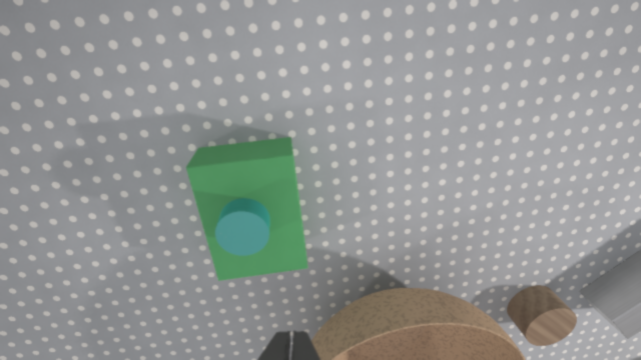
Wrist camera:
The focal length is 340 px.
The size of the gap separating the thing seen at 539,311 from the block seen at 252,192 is 18.6 centimetres.
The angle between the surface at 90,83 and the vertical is 90 deg.
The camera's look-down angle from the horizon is 64 deg.
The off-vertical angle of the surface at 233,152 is 0 deg.
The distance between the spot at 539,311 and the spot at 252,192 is 23.9 centimetres.
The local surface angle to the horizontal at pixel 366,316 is 81 deg.
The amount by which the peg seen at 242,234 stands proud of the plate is 1.4 centimetres.
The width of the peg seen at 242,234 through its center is 2.8 centimetres.
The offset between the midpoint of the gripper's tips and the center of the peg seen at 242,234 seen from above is 2.5 centimetres.
